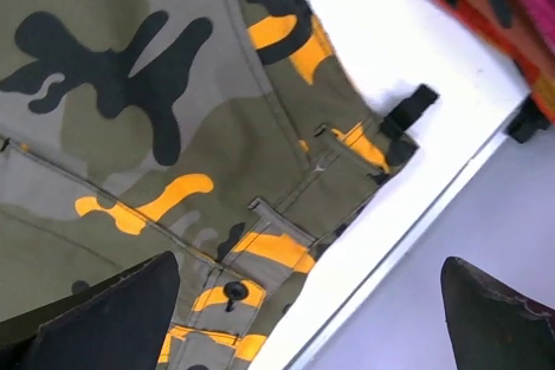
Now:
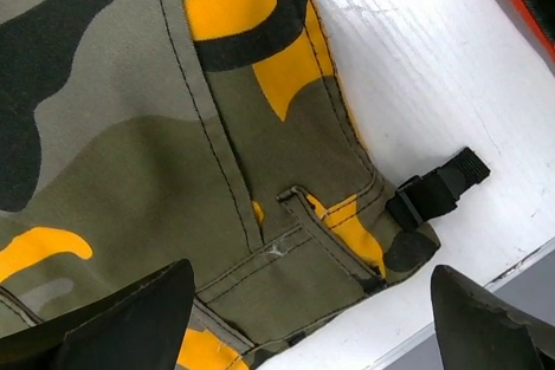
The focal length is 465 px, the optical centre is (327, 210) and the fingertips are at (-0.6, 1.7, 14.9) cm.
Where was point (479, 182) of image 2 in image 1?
[434, 103]
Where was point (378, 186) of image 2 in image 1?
[372, 115]
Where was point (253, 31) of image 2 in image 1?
[287, 37]
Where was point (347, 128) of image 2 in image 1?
[347, 85]
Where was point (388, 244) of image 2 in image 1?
[386, 150]
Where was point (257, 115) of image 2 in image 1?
[295, 85]
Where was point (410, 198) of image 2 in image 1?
[393, 118]
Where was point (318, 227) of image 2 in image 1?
[342, 147]
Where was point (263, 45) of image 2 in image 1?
[293, 44]
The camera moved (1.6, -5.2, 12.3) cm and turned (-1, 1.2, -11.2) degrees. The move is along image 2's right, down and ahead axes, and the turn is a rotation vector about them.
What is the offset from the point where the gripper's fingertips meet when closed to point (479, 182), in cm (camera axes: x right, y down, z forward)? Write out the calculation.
Same point in image 1: (434, 103)
Lens distortion: small
Without the rotation = (434, 103) rotated by (1, -1.2, 11.2) degrees = (444, 117)
Disparity in y = 117 - 182 = -65 px
Pixels from centre = 117 - 210 = -93 px
Depth = (focal length × move down - pixels from centre × move ahead) / disparity = (465 × (-5.2) - (-93) × 12.3) / (-65) = (-2418 - (-1143.9)) / (-65) = -1274.1 / (-65) = 19.6 cm
Right of the camera = (x - centre x) × depth / focal length = (479 - 327) × 19.6 / 465 = 6.4 cm
Down from the camera = (y - centre y) × depth / focal length = (182 - 210) × 19.6 / 465 = -1.2 cm
From the fingertips = (right, down, depth) - fingertips = (6.4, -1.2, 19.6) - (-0.6, 1.7, 14.9) = (7.0, -2.9, 4.7) cm
Between the fingers? no
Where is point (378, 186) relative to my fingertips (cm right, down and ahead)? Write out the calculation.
Same point in image 1: (372, 115)
Lens distortion: small
Without the rotation = (372, 115) rotated by (1, -1.2, 11.2) degrees = (381, 116)
Disparity in y = 116 - 186 = -70 px
Pixels from centre = 116 - 210 = -94 px
Depth = (focal length × move down - pixels from centre × move ahead) / disparity = (465 × (-5.2) - (-94) × 12.3) / (-70) = (-2418 - (-1156.2)) / (-70) = -1261.8 / (-70) = 18.0 cm
Right of the camera = (x - centre x) × depth / focal length = (378 - 327) × 18.0 / 465 = 2.0 cm
Down from the camera = (y - centre y) × depth / focal length = (186 - 210) × 18.0 / 465 = -0.9 cm
From the fingertips = (right, down, depth) - fingertips = (2.0, -0.9, 18.0) - (-0.6, 1.7, 14.9) = (2.6, -2.6, 3.1) cm
Between the fingers? no
